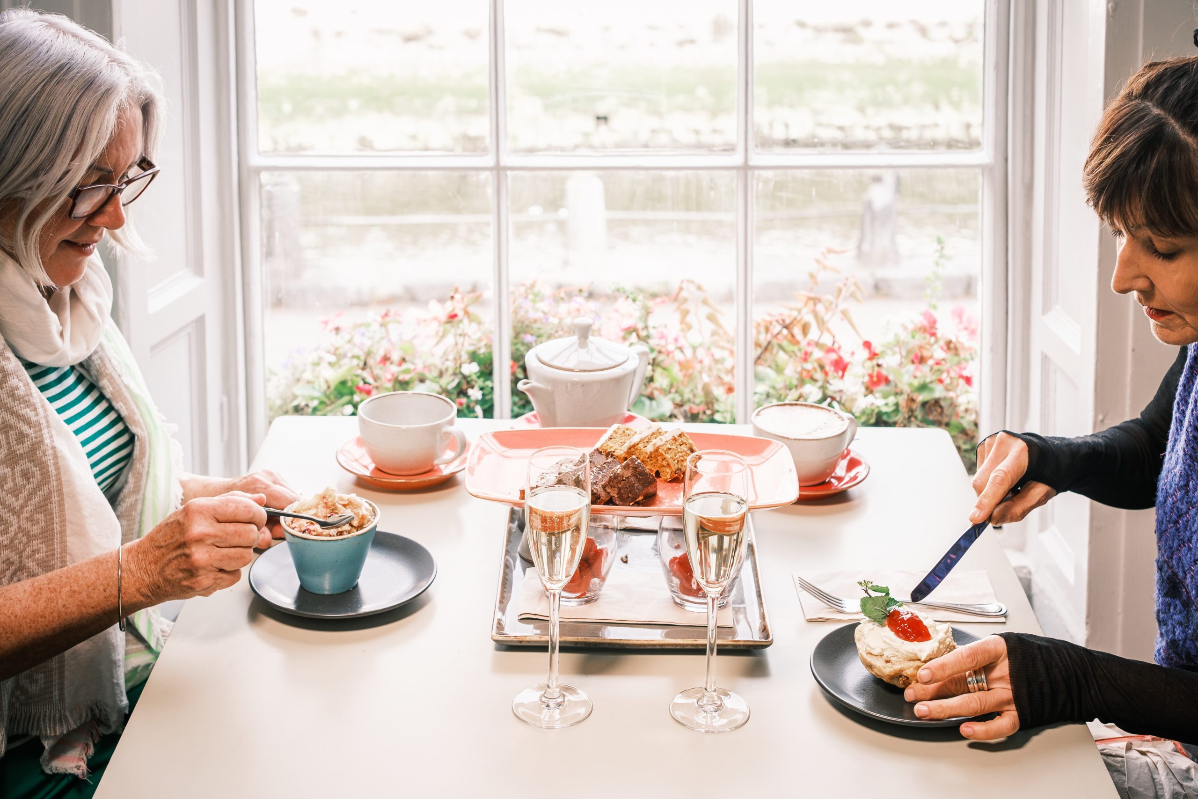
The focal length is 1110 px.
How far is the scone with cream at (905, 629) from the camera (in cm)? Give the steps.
Endpoints: (858, 583), (954, 641)
Real size ≈ 12.3 cm
Size in pixels = √((954 - 858)² + (641 - 583)²) = 112 px
Depth = focal length · real size / size in pixels = 1110 · 12.3 / 112 = 121.9 cm
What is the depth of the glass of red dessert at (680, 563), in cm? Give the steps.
Endpoints: (680, 516), (680, 607)
Real size ≈ 11.1 cm
Size in pixels = 607 - 516 = 91 px
Depth = focal length · real size / size in pixels = 1110 · 11.1 / 91 = 135.4 cm
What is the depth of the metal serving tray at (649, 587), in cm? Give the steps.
Endpoints: (499, 577), (761, 586)
Real size ≈ 31.0 cm
Size in pixels = √((761 - 499)² + (586 - 577)²) = 262 px
Depth = focal length · real size / size in pixels = 1110 · 31.0 / 262 = 131.3 cm
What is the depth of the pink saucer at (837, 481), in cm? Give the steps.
Endpoints: (801, 500), (860, 453)
Real size ≈ 12.2 cm
Size in pixels = √((860 - 801)² + (500 - 453)²) = 75 px
Depth = focal length · real size / size in pixels = 1110 · 12.2 / 75 = 180.6 cm
